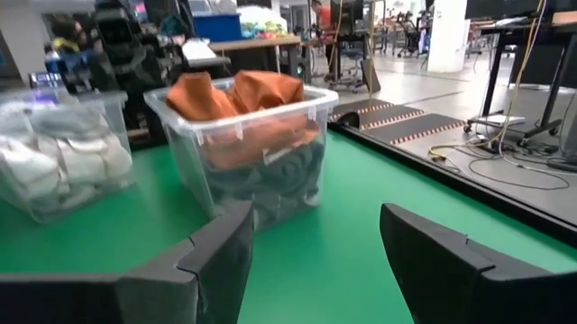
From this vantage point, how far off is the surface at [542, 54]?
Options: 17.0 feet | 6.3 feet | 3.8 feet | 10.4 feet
10.4 feet
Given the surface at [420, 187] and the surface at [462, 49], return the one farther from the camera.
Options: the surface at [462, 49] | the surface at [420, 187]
the surface at [462, 49]
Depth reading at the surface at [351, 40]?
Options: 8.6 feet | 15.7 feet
15.7 feet
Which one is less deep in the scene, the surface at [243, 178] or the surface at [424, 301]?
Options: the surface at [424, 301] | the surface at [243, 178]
the surface at [424, 301]
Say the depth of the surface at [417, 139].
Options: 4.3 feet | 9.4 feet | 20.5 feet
9.4 feet
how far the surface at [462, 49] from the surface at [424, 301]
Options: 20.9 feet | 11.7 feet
20.9 feet
